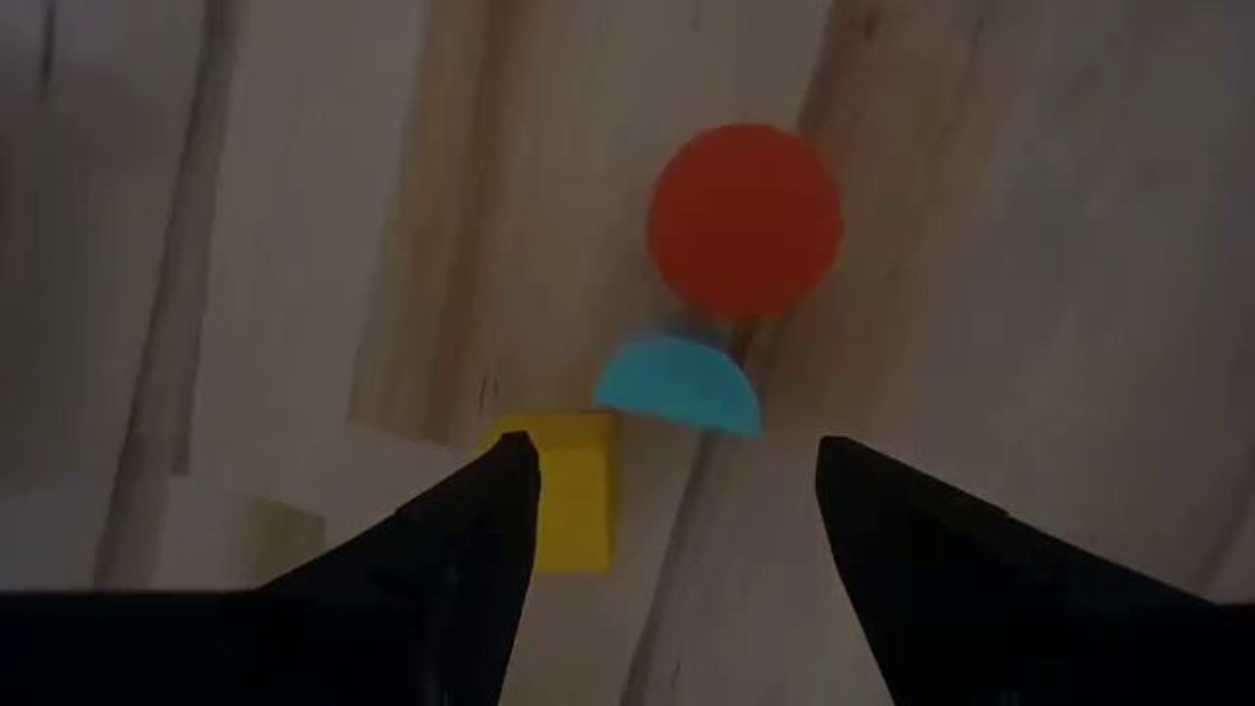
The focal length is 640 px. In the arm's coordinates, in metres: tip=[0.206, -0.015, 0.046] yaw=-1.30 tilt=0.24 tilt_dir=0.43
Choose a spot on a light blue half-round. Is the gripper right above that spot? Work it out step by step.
Light blue half-round: at (679, 385)
Going straight down, the gripper lands at: (684, 434)
Error right in the image ≈ -0.001 m
Error up in the image ≈ 0.011 m
Image right, in the arm's axes = (cos(yaw), sin(yaw)) = (cos(-1.30), sin(-1.30)) = (0.267, -0.964)
Image up, in the arm's axes = (-sin(yaw), cos(yaw)) = (0.964, 0.267)
Move = error right * image right + error up * image up = -0.001 * (0.267, -0.964) + 0.011 * (0.964, 0.267) = (0.010, 0.004) m
New position = tip + move = (0.206, -0.015) + (0.010, 0.004) = (0.216, -0.011) m
Distance to move = sqrt(0.010^2 + 0.004^2) = 0.011 m
Lined up (within 0.02 m)? 0.011 < 0.02, so yes
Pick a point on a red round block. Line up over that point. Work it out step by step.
Red round block: at (746, 222)
Going straight down, the gripper lands at: (684, 434)
Error right in the image ≈ 0.008 m
Error up in the image ≈ 0.041 m
Image right, in the arm's axes = (cos(yaw), sin(yaw)) = (cos(-1.30), sin(-1.30)) = (0.267, -0.964)
Image up, in the arm's axes = (-sin(yaw), cos(yaw)) = (0.964, 0.267)
Move = error right * image right + error up * image up = 0.008 * (0.267, -0.964) + 0.041 * (0.964, 0.267) = (0.042, 0.003) m
New position = tip + move = (0.206, -0.015) + (0.042, 0.003) = (0.248, -0.012) m
Distance to move = sqrt(0.042^2 + 0.003^2) = 0.042 m
Lined up before the move (within 0.02 m)? 0.042 >= 0.02, so no
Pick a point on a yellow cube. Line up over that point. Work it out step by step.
Yellow cube: at (559, 489)
Going straight down, the gripper lands at: (684, 434)
Error right in the image ≈ -0.028 m
Error up in the image ≈ -0.013 m
Image right, in the arm's axes = (cos(yaw), sin(yaw)) = (cos(-1.30), sin(-1.30)) = (0.267, -0.964)
Image up, in the arm's axes = (-sin(yaw), cos(yaw)) = (0.964, 0.267)
Move = error right * image right + error up * image up = -0.028 * (0.267, -0.964) + (-0.013) * (0.964, 0.267) = (-0.020, 0.024) m
New position = tip + move = (0.206, -0.015) + (-0.020, 0.024) = (0.186, 0.009) m
Distance to move = sqrt((-0.020)^2 + 0.024^2) = 0.031 m
Lined up before the move (within 0.02 m)? 0.031 >= 0.02, so no
